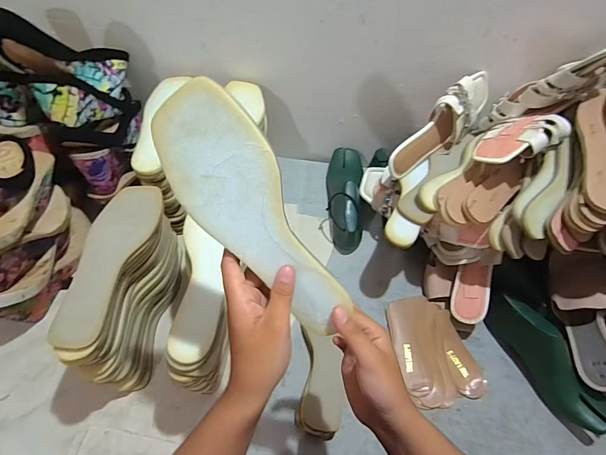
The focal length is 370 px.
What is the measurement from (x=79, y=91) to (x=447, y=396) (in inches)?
30.12

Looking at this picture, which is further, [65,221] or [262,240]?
[65,221]

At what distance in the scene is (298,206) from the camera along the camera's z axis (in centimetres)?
78.4

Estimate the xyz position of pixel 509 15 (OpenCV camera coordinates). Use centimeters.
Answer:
(31.9, -32.8, 56.5)

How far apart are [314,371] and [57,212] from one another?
1.657 ft

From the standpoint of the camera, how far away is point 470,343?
652 mm

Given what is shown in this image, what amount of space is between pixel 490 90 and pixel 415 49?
0.529 feet

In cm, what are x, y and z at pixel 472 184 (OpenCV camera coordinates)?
(26.9, -6.9, 57.9)

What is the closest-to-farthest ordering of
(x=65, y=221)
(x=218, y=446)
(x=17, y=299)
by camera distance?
(x=218, y=446), (x=17, y=299), (x=65, y=221)

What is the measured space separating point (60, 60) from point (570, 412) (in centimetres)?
93.7

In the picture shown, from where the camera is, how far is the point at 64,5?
62.9 cm

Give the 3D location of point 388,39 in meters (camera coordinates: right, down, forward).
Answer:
(0.141, -0.311, 0.605)

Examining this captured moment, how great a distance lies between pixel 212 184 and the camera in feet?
0.966

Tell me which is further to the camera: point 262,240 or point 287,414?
point 287,414

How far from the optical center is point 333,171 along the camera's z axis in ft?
2.685

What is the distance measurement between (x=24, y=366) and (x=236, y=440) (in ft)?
1.633

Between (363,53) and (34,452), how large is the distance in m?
0.792

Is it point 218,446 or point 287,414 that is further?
point 287,414

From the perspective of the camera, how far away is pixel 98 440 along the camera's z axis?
1.740 feet

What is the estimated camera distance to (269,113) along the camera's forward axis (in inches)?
29.84

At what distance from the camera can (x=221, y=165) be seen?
0.291 meters

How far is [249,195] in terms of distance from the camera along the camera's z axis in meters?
0.300

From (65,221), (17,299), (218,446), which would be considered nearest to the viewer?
(218,446)
